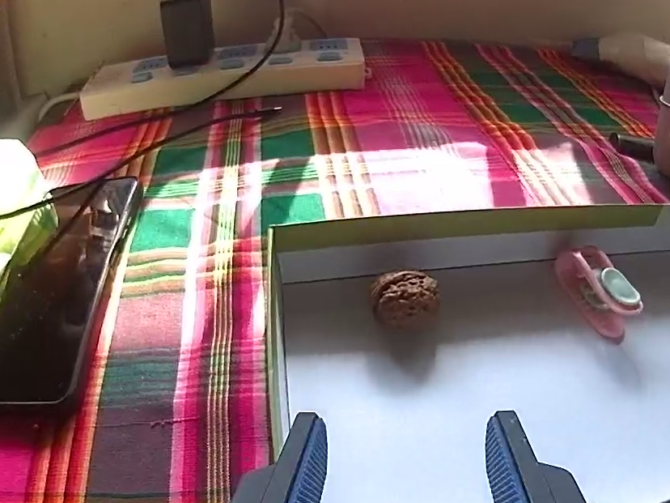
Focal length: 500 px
Considering only the image's vertical axis, the way the power strip lies from the black phone is up.
Which way the black phone moves to reach the walnut, left or right in the image: right.
In this shot, the vertical image direction of the power strip with respect to the walnut is up.
To place the walnut at the power strip, the robot would have to move it horizontally to the left in the image.
toward the walnut, the camera-relative depth direction for the power strip: closer
Pushing the power strip to the black phone moves it, in depth from the camera, closer
